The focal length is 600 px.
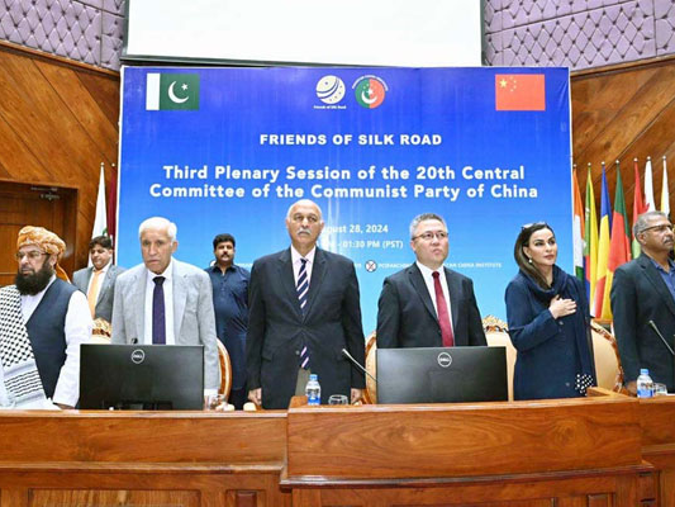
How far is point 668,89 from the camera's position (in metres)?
5.31

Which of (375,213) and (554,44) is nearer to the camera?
(375,213)

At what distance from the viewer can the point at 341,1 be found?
5.72 m

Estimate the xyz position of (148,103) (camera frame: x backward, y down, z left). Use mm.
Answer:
(-4656, -1161, 1460)

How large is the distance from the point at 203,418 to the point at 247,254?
3.35 m

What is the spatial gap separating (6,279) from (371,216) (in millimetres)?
3075

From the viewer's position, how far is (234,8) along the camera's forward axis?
5605 mm

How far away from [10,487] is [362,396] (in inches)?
50.4

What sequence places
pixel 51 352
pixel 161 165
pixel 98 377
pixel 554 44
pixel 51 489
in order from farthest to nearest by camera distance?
pixel 554 44
pixel 161 165
pixel 51 352
pixel 98 377
pixel 51 489

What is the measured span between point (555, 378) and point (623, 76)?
4.31 m

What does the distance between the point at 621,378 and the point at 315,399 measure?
1288 mm

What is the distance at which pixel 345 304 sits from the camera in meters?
2.42

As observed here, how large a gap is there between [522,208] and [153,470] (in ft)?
12.9

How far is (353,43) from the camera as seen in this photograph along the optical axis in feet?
18.6

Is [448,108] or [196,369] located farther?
[448,108]

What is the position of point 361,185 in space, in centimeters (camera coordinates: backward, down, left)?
(-475, -53, -19)

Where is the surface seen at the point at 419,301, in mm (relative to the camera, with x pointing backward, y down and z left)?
(-2342, 184, -318)

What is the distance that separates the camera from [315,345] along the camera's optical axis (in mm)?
2333

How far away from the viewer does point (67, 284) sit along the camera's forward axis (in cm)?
226

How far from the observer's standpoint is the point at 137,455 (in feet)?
4.26

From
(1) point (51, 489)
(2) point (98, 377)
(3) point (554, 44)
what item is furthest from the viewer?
(3) point (554, 44)

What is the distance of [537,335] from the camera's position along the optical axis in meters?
2.11

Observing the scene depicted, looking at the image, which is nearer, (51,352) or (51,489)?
(51,489)
